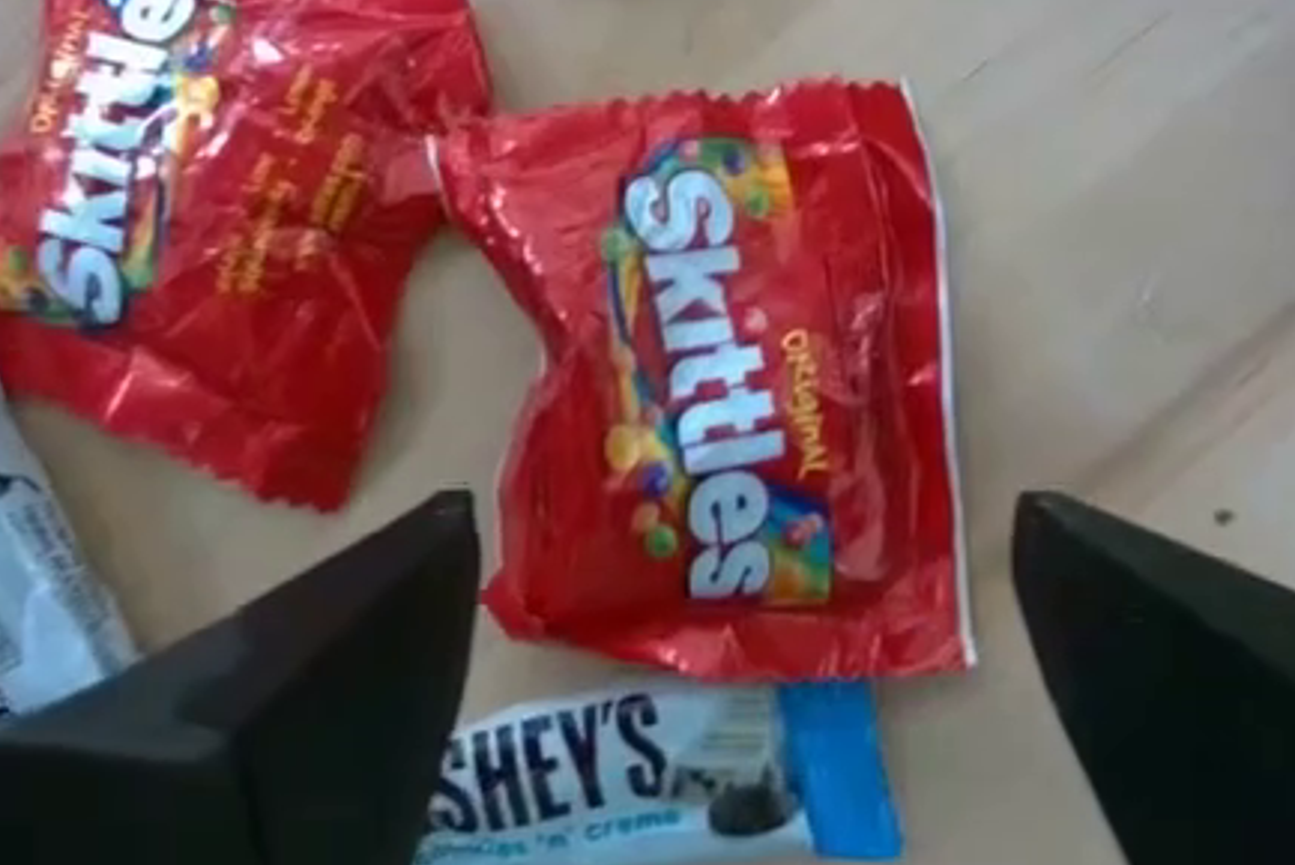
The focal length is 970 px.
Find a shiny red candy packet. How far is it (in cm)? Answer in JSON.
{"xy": [704, 231], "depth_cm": 12.1}
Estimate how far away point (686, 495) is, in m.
0.124
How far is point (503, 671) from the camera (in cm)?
14.3
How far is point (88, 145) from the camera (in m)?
0.135
